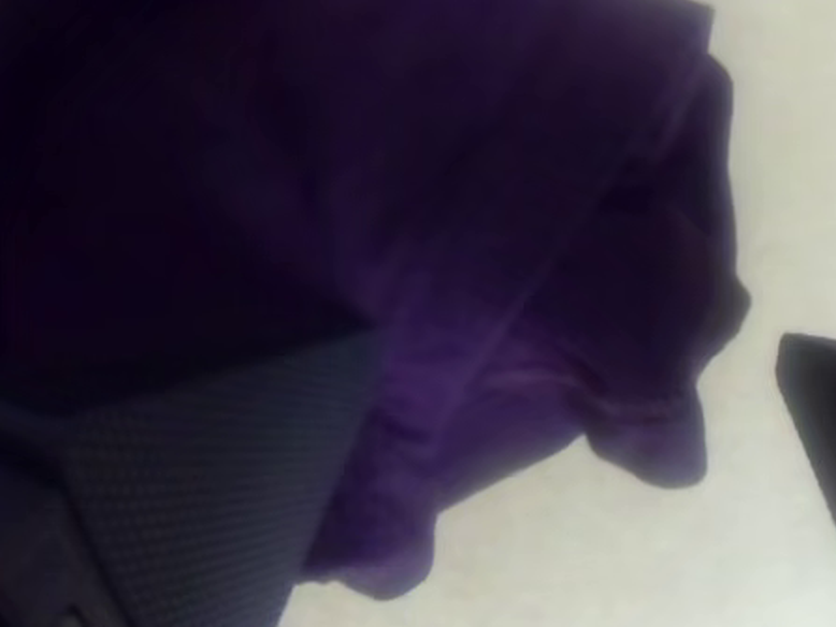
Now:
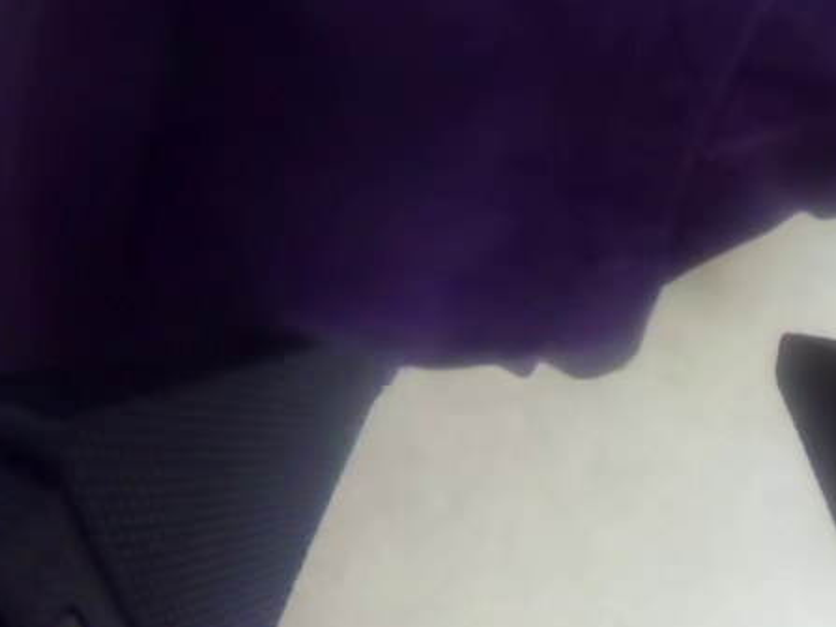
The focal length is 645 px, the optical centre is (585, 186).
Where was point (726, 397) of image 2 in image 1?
[515, 617]
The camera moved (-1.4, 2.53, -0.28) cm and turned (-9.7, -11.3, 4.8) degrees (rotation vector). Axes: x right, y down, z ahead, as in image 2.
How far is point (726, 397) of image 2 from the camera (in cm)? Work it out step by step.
Same point in image 1: (515, 617)
Lens distortion: too large to triangulate
Depth ≈ 12.8 cm
